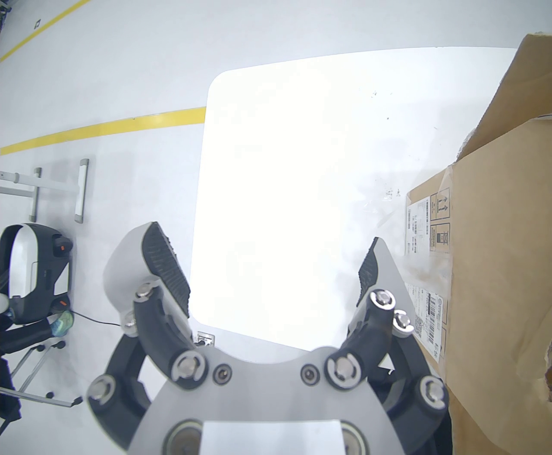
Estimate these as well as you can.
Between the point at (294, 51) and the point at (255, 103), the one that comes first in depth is the point at (255, 103).
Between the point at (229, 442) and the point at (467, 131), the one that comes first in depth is the point at (229, 442).
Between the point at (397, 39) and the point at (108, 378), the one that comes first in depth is the point at (108, 378).
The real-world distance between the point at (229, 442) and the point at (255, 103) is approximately 515 millimetres.
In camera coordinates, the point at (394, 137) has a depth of 364 millimetres.
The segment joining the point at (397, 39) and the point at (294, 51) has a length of 520 millimetres.
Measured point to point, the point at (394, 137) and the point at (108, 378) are 466 millimetres apart.
